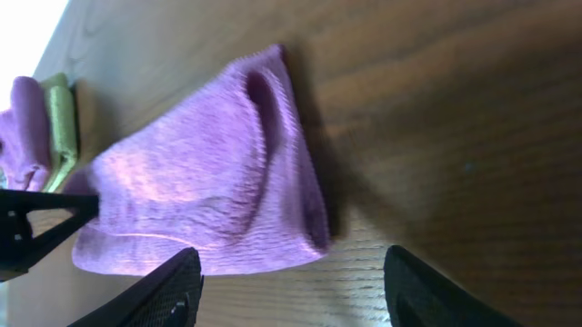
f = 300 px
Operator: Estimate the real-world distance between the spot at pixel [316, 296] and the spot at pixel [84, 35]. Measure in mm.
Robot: 447 mm
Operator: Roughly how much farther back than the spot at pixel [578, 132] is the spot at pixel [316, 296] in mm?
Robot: 53 mm
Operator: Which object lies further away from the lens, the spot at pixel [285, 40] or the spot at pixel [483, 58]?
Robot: the spot at pixel [285, 40]
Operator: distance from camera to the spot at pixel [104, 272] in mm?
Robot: 262 mm
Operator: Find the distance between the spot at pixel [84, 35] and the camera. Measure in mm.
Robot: 389 mm
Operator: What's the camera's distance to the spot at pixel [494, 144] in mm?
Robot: 91 mm
